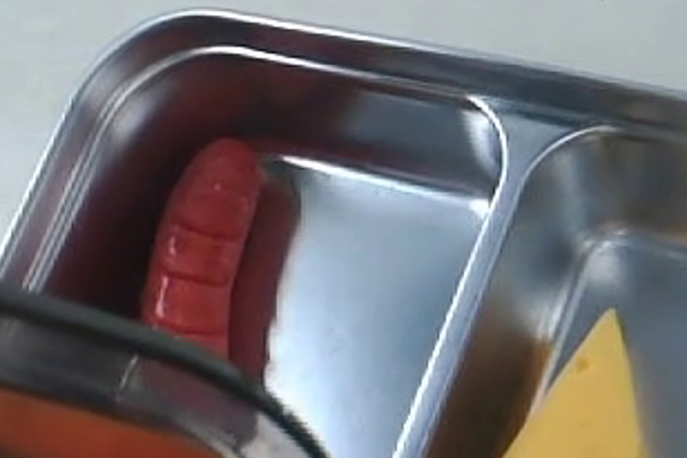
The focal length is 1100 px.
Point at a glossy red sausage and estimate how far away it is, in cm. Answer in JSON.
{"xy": [206, 222], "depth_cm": 33.4}
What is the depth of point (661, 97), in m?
0.253
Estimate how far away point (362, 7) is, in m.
0.367
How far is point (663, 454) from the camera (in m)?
0.291
